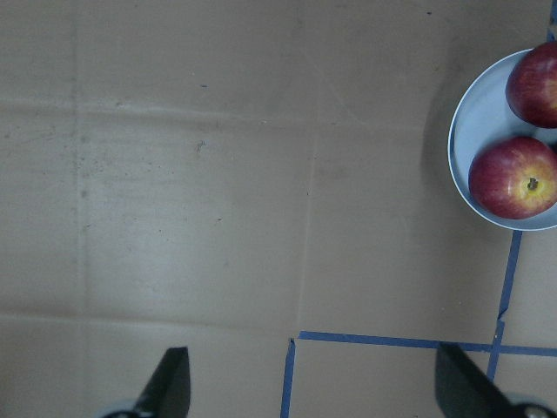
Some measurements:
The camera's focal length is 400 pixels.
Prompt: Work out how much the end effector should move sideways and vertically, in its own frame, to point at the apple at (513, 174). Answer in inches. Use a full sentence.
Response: The sideways and vertical offset from the gripper's axis to the apple at (513, 174) is 7.7 inches right and 2.7 inches up.

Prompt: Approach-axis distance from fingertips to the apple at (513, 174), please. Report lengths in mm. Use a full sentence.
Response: Only counting the approach direction, the apple at (513, 174) is forward of the fingertip plane by 213 millimeters.

